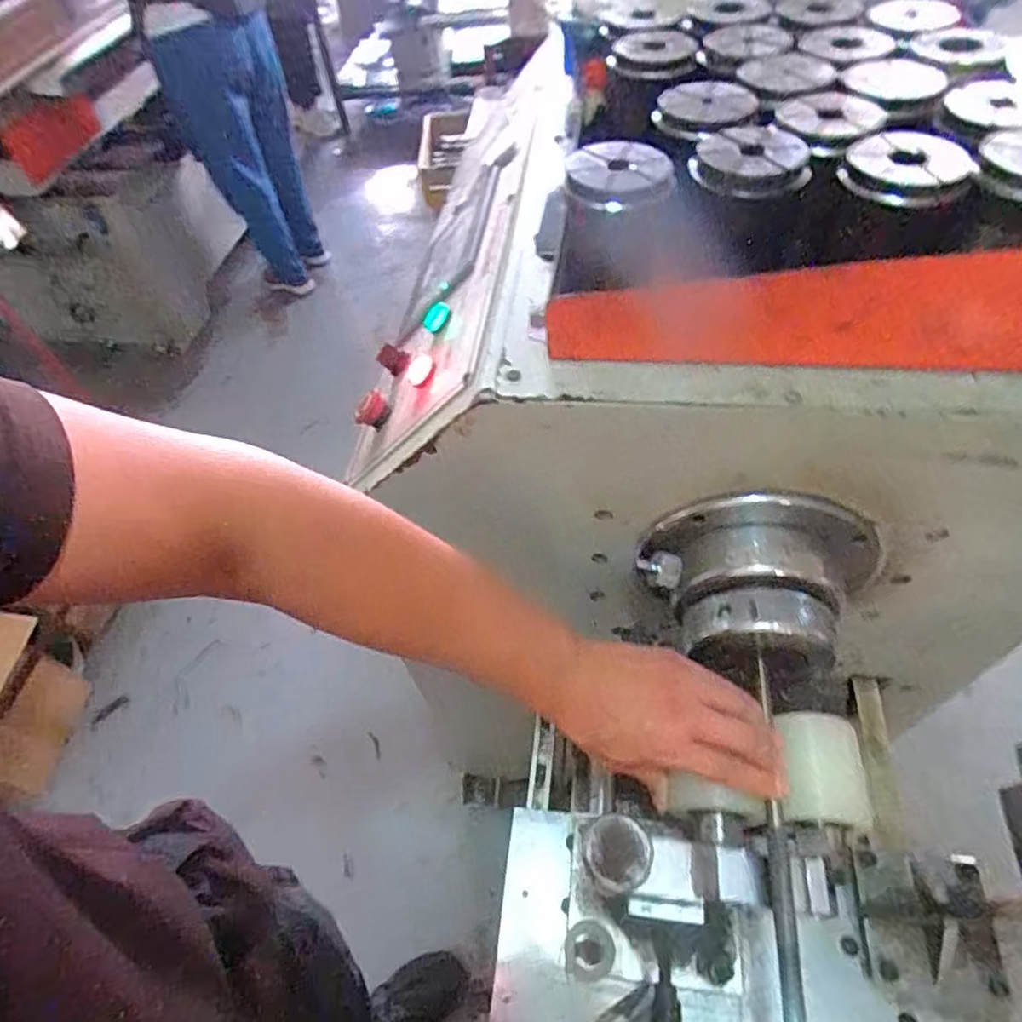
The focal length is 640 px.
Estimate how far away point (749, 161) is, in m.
0.41
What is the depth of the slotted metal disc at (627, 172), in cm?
41.5
